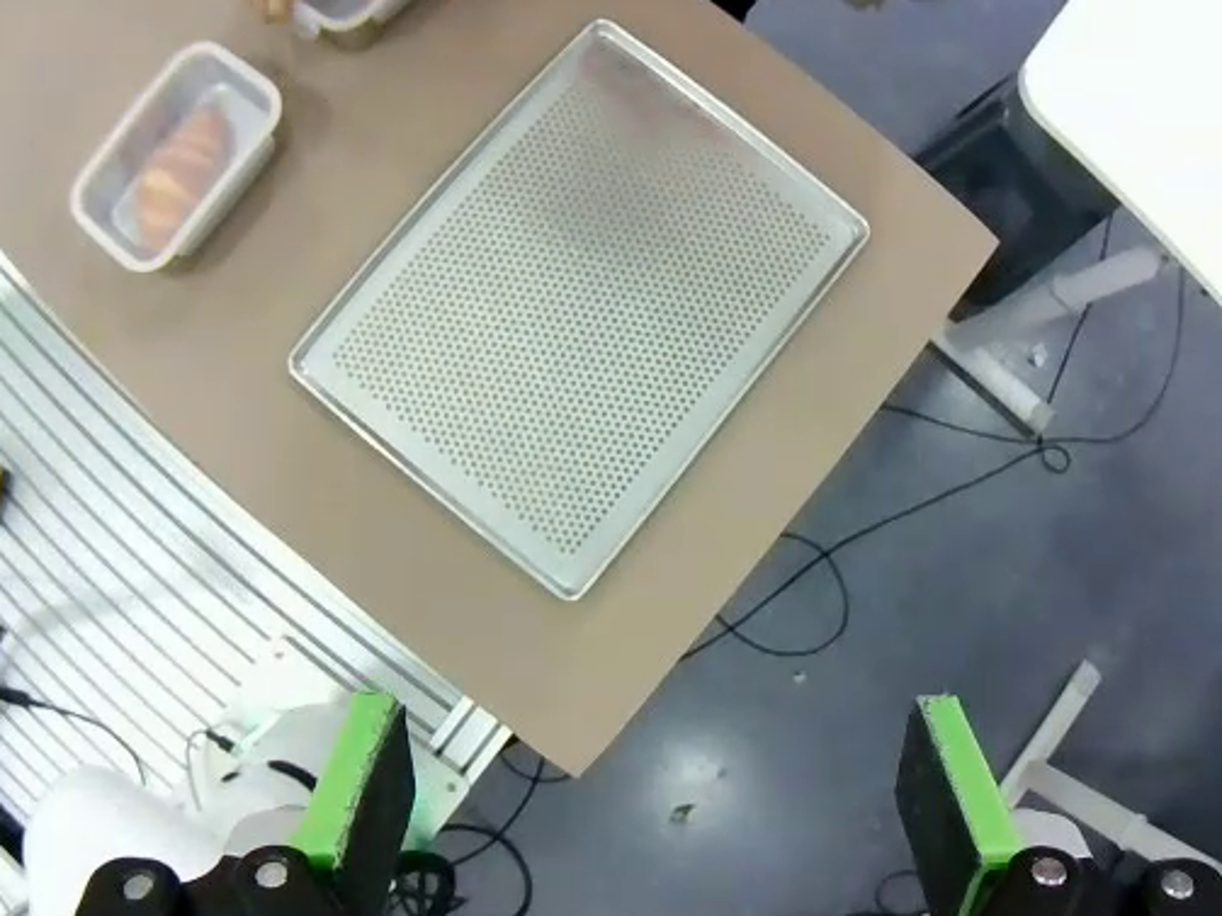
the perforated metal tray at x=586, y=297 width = 40.9 cm
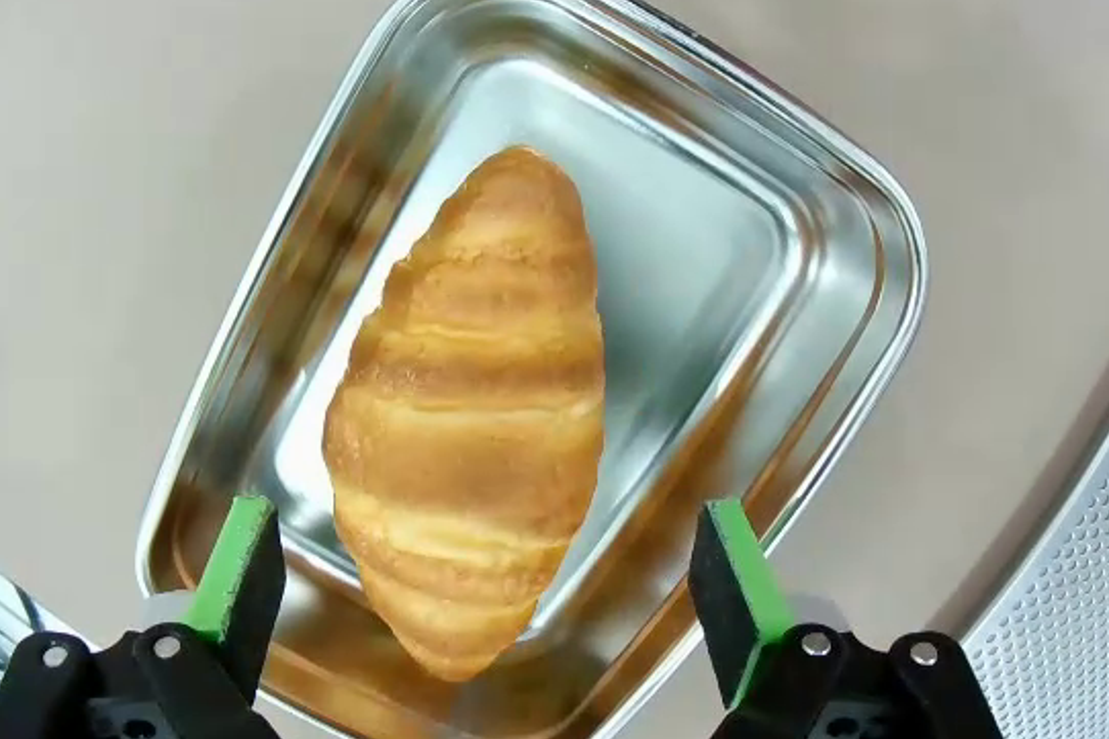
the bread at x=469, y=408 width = 6.3 cm
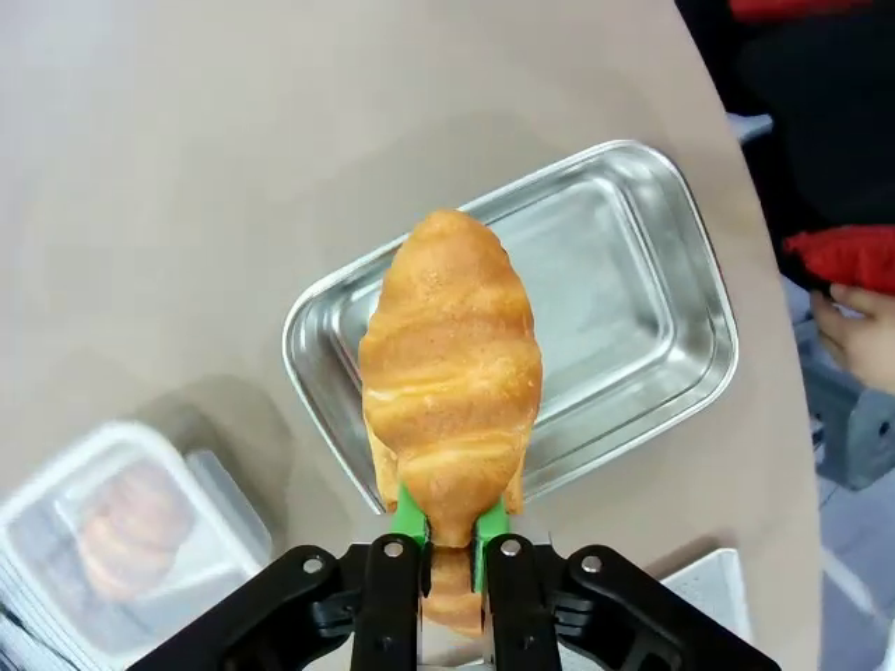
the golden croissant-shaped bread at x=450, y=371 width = 4.1 cm
